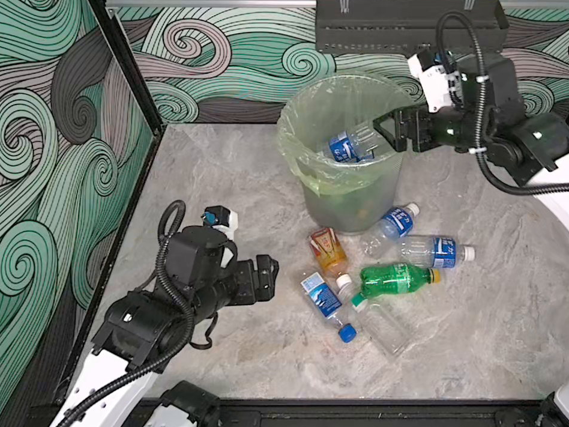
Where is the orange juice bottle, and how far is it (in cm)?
(332, 256), 91.7 cm
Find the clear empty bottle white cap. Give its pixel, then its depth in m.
(388, 330), 0.865 m
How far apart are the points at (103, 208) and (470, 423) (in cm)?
89.7
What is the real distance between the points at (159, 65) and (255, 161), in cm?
35.2
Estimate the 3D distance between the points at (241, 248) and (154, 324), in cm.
52.5
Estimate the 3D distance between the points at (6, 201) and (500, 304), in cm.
93.7
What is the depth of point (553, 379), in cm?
81.1
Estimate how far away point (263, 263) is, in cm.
65.3
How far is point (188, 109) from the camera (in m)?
1.239
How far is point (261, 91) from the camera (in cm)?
121.7
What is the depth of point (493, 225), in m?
1.025
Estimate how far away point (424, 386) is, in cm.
80.7
